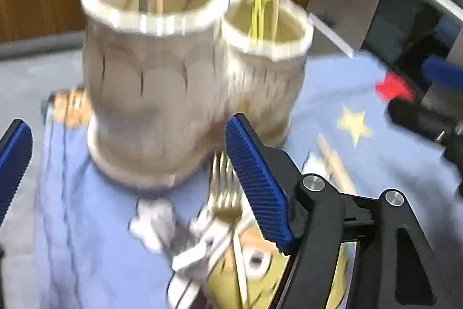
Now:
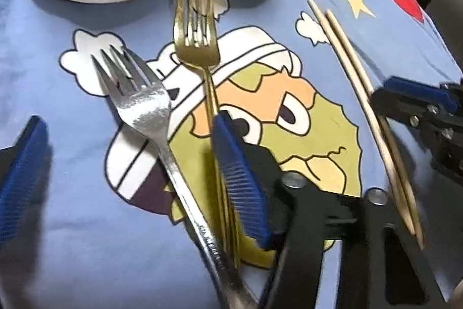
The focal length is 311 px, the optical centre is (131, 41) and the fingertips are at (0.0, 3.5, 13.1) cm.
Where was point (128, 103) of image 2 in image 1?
[178, 255]
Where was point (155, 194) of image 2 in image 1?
out of view
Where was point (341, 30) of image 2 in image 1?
[340, 165]
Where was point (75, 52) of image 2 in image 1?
[138, 218]
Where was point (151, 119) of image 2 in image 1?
[194, 266]
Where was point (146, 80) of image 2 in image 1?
[191, 240]
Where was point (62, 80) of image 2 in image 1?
[132, 244]
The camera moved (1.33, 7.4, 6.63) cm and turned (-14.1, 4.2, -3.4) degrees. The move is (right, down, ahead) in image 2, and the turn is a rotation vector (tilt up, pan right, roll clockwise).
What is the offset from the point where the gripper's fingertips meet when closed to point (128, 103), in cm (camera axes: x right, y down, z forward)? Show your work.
In image 1: (178, 255)
Lens distortion: too large to triangulate
Depth by eye: about 13.6 cm
Right of the camera = (x - centre x) * depth / focal length = (128 - 131) * 13.6 / 311 = -0.1 cm
Down from the camera = (y - centre y) * depth / focal length = (103 - 41) * 13.6 / 311 = 2.7 cm
Offset = (right, down, depth) - fingertips = (-0.1, 2.7, 13.6) - (0.0, 3.5, 13.1) = (-0.1, -0.8, 0.5) cm
Between the fingers? maybe
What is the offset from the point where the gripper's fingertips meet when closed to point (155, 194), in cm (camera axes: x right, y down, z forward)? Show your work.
In image 1: out of view, so can't triangulate
Depth by eye: about 12.0 cm
Right of the camera: about 1.0 cm
Down from the camera: about 6.5 cm
Offset = (right, down, depth) - fingertips = (1.0, 6.5, 12.0) - (0.0, 3.5, 13.1) = (1.0, 3.0, -1.1) cm
Between the fingers? no
